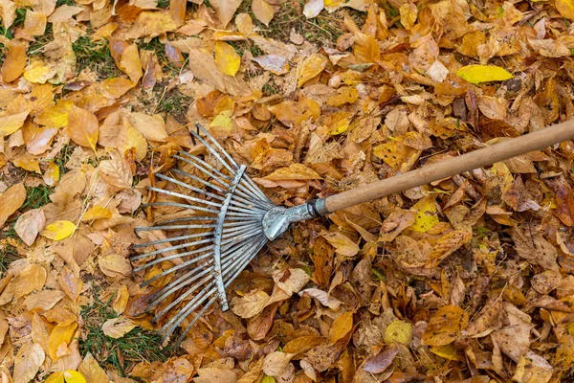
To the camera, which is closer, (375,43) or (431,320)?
(431,320)

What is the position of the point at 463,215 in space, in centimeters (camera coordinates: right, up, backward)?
(69, -9, -201)

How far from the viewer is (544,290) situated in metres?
1.90

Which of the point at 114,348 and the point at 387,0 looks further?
the point at 387,0

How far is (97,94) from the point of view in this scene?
2.48 metres

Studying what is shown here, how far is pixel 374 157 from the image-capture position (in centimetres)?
220

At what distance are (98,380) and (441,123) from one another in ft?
5.76

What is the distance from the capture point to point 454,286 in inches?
75.7

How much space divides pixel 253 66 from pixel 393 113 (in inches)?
29.3

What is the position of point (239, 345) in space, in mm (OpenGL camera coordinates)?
(-192, -622, -2088)

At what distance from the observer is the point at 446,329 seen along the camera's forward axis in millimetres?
1864

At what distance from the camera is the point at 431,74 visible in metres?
2.33

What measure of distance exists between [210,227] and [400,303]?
811mm

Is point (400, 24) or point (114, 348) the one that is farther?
point (400, 24)

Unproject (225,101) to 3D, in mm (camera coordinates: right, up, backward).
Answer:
(-293, 424, -2445)

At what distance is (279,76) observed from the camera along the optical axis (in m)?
2.52

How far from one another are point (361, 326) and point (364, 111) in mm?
944

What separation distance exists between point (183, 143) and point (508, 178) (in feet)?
4.58

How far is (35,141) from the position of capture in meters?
2.38

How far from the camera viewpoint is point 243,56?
2.55 meters

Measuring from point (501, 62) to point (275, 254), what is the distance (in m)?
1.34
